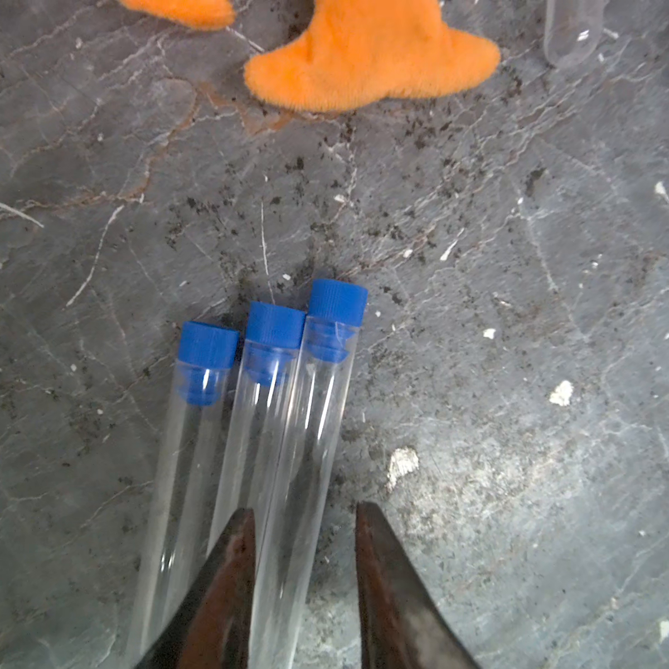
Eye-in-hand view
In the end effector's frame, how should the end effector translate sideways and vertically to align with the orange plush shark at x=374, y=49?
The in-plane displacement from the gripper axis to the orange plush shark at x=374, y=49 amounts to 1.8 centimetres right and 10.2 centimetres up.
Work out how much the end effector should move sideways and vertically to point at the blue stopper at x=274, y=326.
It needs 0.8 centimetres left and 4.0 centimetres up.
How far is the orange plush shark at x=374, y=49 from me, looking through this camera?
The orange plush shark at x=374, y=49 sits about 9.5 centimetres away.
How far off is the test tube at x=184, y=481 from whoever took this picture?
About 11.2 centimetres from the camera.
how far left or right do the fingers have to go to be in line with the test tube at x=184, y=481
3.6 centimetres left or so.
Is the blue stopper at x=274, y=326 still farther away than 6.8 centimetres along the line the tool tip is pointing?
no
